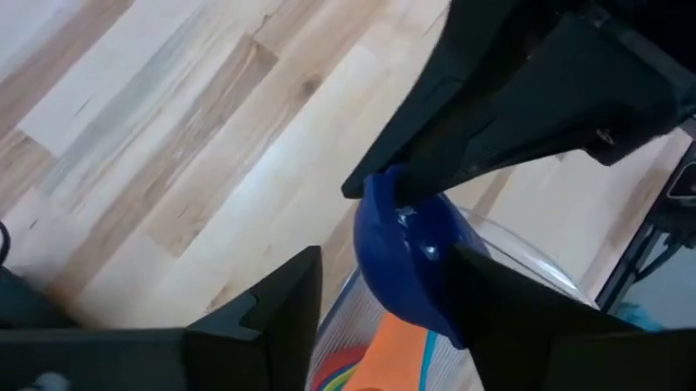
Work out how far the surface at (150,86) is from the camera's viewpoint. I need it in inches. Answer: 12.0 in
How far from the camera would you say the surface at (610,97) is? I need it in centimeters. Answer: 7.2 cm
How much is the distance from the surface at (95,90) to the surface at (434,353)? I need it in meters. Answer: 0.372 m
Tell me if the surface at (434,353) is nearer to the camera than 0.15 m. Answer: No
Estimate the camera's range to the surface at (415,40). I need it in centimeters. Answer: 33.2 cm
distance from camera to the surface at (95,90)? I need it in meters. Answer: 0.301 m
